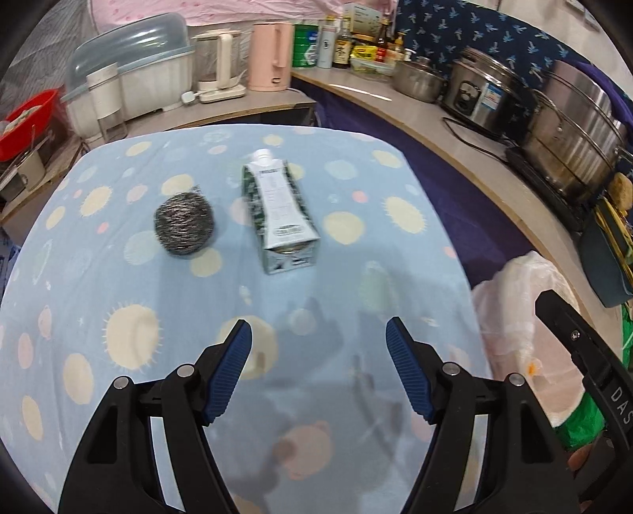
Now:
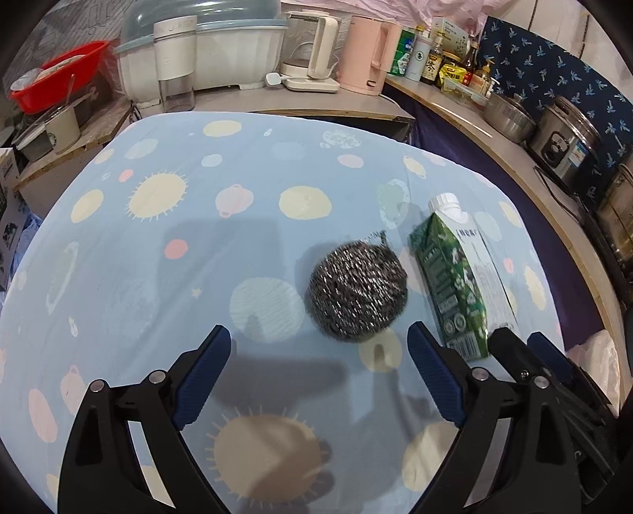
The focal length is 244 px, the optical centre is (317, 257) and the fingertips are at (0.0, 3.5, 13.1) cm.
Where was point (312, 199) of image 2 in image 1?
[181, 182]
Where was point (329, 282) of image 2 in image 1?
[159, 219]
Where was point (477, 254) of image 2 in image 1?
[273, 183]
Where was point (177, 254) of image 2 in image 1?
[103, 229]
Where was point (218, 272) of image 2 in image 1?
[122, 234]
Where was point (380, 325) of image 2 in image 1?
[193, 242]
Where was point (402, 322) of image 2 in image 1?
[221, 242]
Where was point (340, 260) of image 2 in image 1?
[165, 206]
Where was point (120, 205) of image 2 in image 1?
[75, 211]
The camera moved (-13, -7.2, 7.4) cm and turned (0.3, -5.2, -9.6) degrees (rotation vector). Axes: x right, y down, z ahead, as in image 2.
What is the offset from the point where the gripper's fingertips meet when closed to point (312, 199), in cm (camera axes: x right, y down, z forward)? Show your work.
In image 1: (181, 182)
Lens distortion: too large to triangulate
Depth by eye ~ 21.7 cm
Right of the camera = (x - centre x) * depth / focal length = (312 - 317) * 21.7 / 244 = -0.4 cm
Down from the camera = (y - centre y) * depth / focal length = (199 - 257) * 21.7 / 244 = -5.2 cm
Offset = (right, down, depth) - fingertips = (-0.4, -5.2, 21.7) - (0.0, 3.5, 13.1) = (-0.4, -8.7, 8.6) cm
Between the fingers? no
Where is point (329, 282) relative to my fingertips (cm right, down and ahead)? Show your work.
In image 1: (159, 219)
Lens distortion: too large to triangulate
Depth by eye ~ 13.0 cm
Right of the camera = (x - centre x) * depth / focal length = (329 - 317) * 13.0 / 244 = 0.6 cm
Down from the camera = (y - centre y) * depth / focal length = (282 - 257) * 13.0 / 244 = 1.3 cm
Offset = (right, down, depth) - fingertips = (0.6, 1.3, 13.0) - (0.0, 3.5, 13.1) = (0.6, -2.2, -0.1) cm
Between the fingers? no
